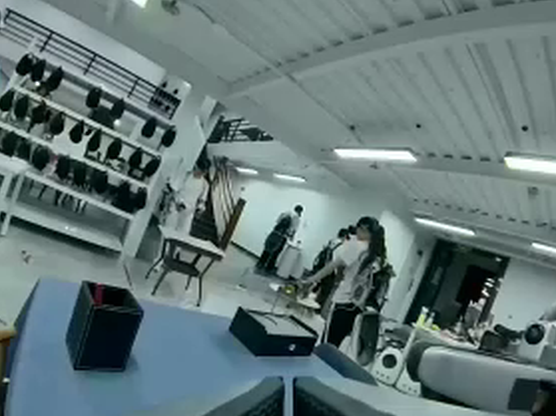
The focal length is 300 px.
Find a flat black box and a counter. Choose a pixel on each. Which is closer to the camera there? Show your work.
Flat black box: pixel (272, 333), depth ≈ 76.1 cm
Counter: pixel (164, 375), depth ≈ 50.0 cm
Compare the depths: 50.0 < 76.1
Closer: counter
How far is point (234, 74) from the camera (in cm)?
381.9
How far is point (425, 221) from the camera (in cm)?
488.1
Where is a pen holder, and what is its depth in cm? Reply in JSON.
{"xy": [104, 325], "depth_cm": 40.3}
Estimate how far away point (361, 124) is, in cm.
378.0
